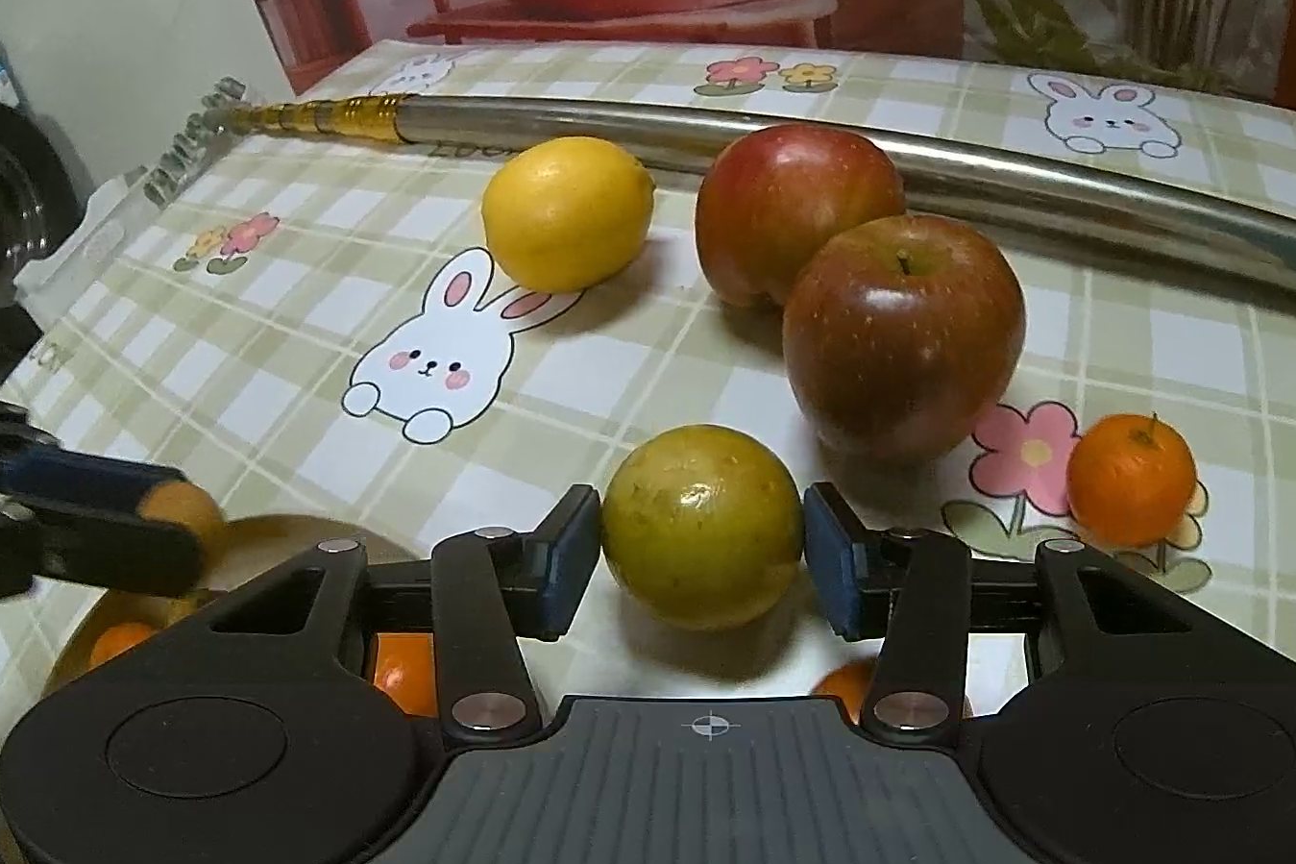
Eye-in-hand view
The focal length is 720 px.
Operator: Starting your eye at the lemon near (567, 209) in the image and moving it to the tangerine near (1132, 474), does your gaze move right or left?
Robot: Right
Operator: Pulling a blind down over this picture from the top, which disappears first: the lemon or the tangerine near (1132, 474)?
Robot: The lemon
Operator: If this photo were flipped vertically, top to bottom, would the yellow-green fruit near (699, 512) be on the right or left side of the tangerine near (1132, 474)?
Robot: Left
Operator: Would it be accurate to say the lemon is farther from the camera than the yellow-green fruit near (699, 512)?
Robot: Yes
